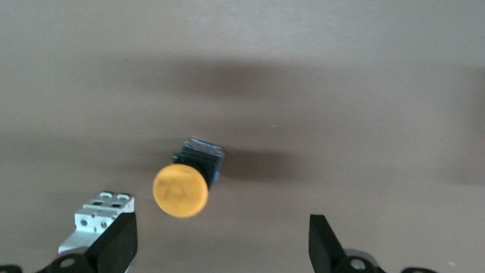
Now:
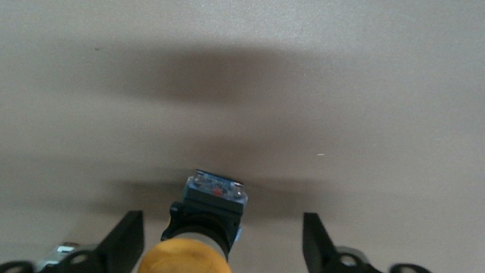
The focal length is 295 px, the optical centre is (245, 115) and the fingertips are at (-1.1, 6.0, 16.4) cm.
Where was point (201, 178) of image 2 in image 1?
[193, 142]
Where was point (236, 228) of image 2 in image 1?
[213, 169]
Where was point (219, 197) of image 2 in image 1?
[204, 152]
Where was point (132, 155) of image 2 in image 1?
[150, 130]
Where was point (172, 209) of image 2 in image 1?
[174, 157]
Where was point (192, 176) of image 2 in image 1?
[188, 141]
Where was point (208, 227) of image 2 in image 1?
[196, 165]
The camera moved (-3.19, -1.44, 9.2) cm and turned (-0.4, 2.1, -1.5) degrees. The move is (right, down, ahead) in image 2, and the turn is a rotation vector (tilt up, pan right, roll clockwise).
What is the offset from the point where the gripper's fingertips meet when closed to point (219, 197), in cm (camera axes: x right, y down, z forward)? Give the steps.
Match in image 1: (204, 152)
Lens distortion: small
With the camera's turn undone = (204, 152) rotated by (0.4, -2.1, 1.5) degrees = (192, 149)
Disparity in y = 149 - 197 = -48 px
Pixels from centre = 149 - 115 = 34 px
Depth = (focal length · move down - pixels from centre · move ahead) / disparity = (295 · (-1.44) - 34 · 9.2) / (-48) = (-424.8 - 312.8) / (-48) = -737.6 / (-48) = 15.4 cm
Right of the camera = (x - centre x) · depth / focal length = (219 - 245) · 15.4 / 295 = -1.4 cm
Down from the camera = (y - centre y) · depth / focal length = (197 - 115) · 15.4 / 295 = 4.3 cm
From the fingertips = (right, down, depth) - fingertips = (-1.4, 4.3, 15.4) - (-1.1, 6.0, 16.4) = (-0.3, -1.7, -1.0) cm
Between the fingers? maybe
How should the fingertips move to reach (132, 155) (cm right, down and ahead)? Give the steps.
Match in image 1: (150, 130)
Lens distortion: small
With the camera's turn undone = (150, 130) rotated by (0.4, -2.1, 1.5) degrees = (138, 125)
Disparity in y = 125 - 155 = -30 px
Pixels from centre = 125 - 115 = 10 px
Depth = (focal length · move down - pixels from centre · move ahead) / disparity = (295 · (-1.44) - 10 · 9.2) / (-30) = (-424.8 - 92) / (-30) = -516.8 / (-30) = 17.2 cm
Right of the camera = (x - centre x) · depth / focal length = (132 - 245) · 17.2 / 295 = -6.6 cm
Down from the camera = (y - centre y) · depth / focal length = (155 - 115) · 17.2 / 295 = 2.3 cm
From the fingertips = (right, down, depth) - fingertips = (-6.6, 2.3, 17.2) - (-1.1, 6.0, 16.4) = (-5.5, -3.7, 0.8) cm
Between the fingers? no
